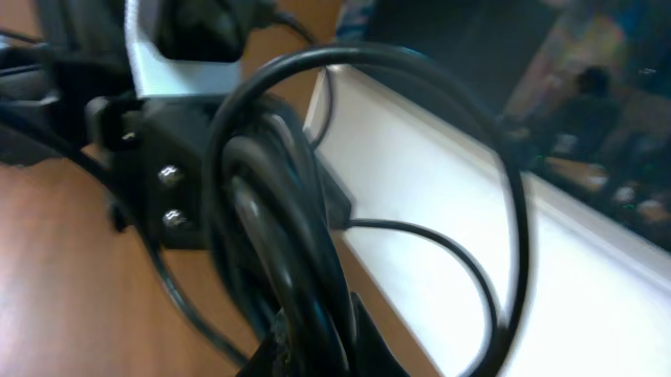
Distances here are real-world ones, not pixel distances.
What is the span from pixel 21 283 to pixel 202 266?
28.2cm

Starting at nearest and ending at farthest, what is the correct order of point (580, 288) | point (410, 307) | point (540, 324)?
point (580, 288)
point (540, 324)
point (410, 307)

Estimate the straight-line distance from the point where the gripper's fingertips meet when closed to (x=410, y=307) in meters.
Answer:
0.682

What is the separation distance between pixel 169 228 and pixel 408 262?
0.635 metres

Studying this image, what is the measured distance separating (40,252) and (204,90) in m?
0.664

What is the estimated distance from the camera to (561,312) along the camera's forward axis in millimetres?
467

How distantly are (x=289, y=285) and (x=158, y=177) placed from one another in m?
0.110

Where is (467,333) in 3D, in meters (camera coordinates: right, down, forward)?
(0.237, 0.259, 0.598)

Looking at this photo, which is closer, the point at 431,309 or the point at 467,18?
the point at 431,309

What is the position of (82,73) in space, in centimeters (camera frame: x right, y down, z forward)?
(-14.6, -6.6, 19.6)

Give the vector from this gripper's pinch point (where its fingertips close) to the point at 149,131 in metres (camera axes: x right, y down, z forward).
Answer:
(-0.077, -0.058, 0.048)

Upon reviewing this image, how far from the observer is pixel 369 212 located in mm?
844

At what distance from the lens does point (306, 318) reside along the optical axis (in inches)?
2.66

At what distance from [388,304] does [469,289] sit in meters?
0.220

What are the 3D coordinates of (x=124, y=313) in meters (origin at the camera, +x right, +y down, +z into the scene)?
(-0.344, 0.209, 0.556)

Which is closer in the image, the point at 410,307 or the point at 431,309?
the point at 431,309

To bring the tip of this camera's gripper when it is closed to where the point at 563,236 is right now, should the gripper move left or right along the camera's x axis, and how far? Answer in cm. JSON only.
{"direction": "right", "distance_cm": 32.0}

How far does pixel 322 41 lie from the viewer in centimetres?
100.0

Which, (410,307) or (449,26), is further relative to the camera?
(449,26)

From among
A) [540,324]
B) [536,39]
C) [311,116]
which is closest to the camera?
[540,324]

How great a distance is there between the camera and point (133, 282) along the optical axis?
615 millimetres

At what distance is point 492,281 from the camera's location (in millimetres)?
558

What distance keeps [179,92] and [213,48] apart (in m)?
0.027

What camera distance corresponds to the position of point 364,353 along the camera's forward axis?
6.1cm

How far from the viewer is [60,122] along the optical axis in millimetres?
202

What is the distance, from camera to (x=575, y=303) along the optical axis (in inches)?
17.85

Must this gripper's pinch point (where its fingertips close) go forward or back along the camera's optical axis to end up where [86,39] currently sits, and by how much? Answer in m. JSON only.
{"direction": "forward", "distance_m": 0.094}
